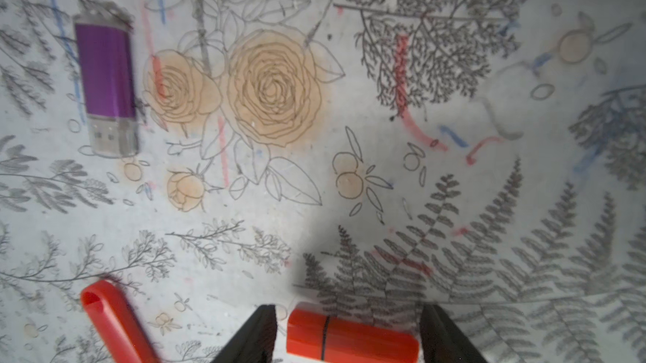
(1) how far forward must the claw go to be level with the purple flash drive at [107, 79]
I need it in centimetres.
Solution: 3.7
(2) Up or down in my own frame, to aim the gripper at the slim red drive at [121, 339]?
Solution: down
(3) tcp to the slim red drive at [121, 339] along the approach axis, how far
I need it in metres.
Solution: 0.013
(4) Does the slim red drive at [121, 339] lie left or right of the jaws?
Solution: left
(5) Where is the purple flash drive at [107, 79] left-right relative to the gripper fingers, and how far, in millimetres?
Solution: left by 93
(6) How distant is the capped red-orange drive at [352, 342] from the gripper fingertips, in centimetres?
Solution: 1.6
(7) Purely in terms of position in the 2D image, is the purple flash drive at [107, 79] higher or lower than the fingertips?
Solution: higher
